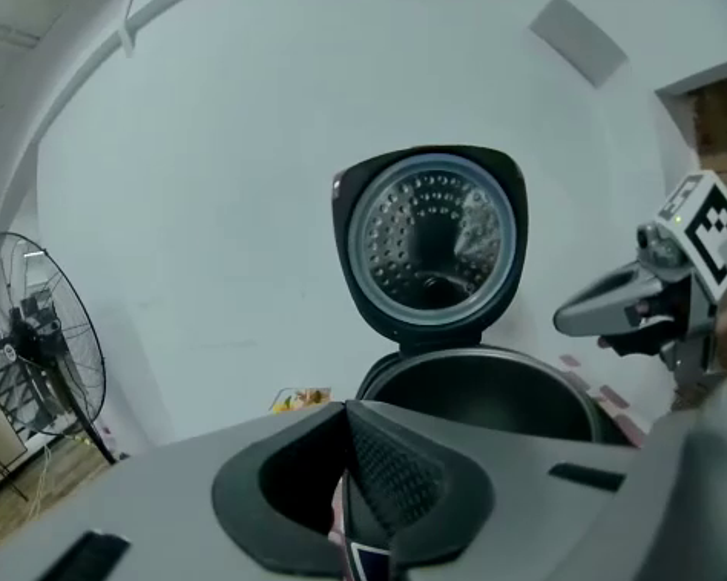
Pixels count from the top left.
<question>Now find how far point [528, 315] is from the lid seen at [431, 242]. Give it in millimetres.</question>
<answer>387 mm</answer>
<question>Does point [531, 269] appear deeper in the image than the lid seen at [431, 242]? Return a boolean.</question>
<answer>true</answer>
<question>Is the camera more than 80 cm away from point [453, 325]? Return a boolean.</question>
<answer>false</answer>
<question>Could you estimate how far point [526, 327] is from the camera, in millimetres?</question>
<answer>513 mm</answer>
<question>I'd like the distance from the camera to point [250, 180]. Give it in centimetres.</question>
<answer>47.1 cm</answer>
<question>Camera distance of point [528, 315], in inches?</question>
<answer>19.9 in</answer>
